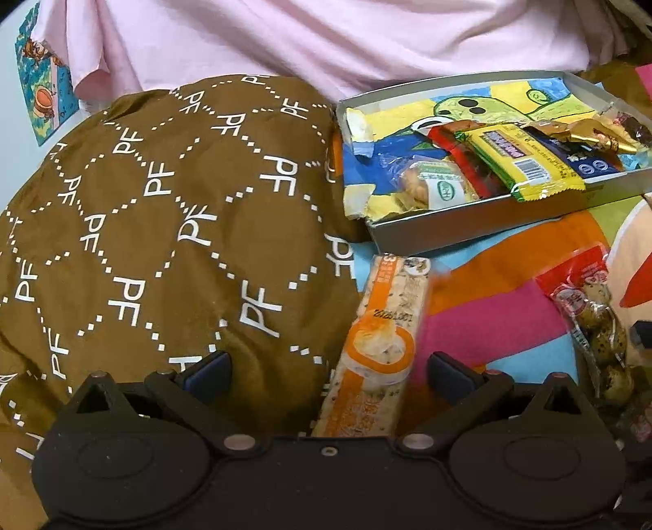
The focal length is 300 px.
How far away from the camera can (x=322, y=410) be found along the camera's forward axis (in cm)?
12.7

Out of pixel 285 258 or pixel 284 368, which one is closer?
pixel 284 368

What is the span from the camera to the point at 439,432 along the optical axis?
0.206 feet

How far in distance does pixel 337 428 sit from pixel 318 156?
20.5cm

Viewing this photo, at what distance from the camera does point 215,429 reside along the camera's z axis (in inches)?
2.53

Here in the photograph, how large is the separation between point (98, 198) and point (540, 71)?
539 millimetres

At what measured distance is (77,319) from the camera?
153 millimetres

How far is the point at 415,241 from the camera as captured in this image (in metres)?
0.19

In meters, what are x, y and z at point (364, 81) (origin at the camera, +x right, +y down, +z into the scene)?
(0.045, -0.257, 0.330)

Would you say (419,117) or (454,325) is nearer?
(454,325)

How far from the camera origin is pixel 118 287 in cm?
17.1

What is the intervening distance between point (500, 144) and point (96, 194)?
0.32 metres

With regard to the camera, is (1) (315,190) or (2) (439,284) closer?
(2) (439,284)

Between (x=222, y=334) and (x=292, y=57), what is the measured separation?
13.49 inches

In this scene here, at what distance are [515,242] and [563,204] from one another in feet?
0.16

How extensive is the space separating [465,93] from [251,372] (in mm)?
391

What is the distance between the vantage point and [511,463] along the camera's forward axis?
0.05 m

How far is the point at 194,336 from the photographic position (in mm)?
152

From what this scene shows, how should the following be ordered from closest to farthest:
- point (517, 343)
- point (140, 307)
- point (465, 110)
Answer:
point (517, 343)
point (140, 307)
point (465, 110)

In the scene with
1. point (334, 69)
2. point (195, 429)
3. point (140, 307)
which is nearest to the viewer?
point (195, 429)

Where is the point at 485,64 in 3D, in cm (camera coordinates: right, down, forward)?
(21.3, -29.7, 29.8)

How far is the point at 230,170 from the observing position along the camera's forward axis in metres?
0.20

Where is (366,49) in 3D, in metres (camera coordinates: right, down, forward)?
(0.046, -0.290, 0.300)
